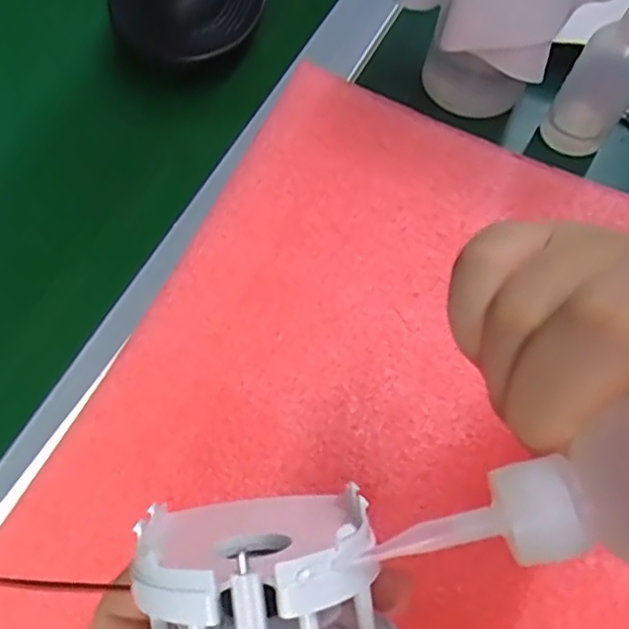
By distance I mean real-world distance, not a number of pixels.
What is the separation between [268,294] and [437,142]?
0.453 ft

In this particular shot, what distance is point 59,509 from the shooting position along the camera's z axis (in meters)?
0.248

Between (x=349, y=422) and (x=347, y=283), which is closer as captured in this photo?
(x=349, y=422)

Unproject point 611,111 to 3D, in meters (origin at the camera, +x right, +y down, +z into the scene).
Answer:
(0.173, -0.119, 0.401)

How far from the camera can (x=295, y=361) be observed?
29.4cm

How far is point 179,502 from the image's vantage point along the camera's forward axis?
256mm

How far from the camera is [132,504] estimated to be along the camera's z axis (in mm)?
254

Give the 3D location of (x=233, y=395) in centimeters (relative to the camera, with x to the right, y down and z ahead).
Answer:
(-3.6, 3.6, 28.2)

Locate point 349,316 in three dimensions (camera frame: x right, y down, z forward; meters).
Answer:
(0.016, 0.001, 0.306)

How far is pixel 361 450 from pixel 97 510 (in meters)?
0.113

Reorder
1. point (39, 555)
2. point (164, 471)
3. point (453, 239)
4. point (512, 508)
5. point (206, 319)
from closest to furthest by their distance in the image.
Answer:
point (512, 508), point (39, 555), point (164, 471), point (206, 319), point (453, 239)

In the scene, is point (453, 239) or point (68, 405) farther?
point (453, 239)

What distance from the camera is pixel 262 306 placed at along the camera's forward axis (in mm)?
306

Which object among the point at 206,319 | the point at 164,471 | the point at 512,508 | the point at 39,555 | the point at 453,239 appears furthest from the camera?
the point at 453,239

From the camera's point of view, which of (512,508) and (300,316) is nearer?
(512,508)

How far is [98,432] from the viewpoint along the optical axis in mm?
265

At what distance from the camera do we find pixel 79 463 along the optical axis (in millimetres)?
257

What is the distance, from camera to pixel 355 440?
10.96 inches

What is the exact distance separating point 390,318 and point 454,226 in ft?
0.216

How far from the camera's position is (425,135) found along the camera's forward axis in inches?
14.39

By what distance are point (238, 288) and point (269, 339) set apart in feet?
0.099

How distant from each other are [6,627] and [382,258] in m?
0.230

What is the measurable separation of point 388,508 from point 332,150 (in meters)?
0.191
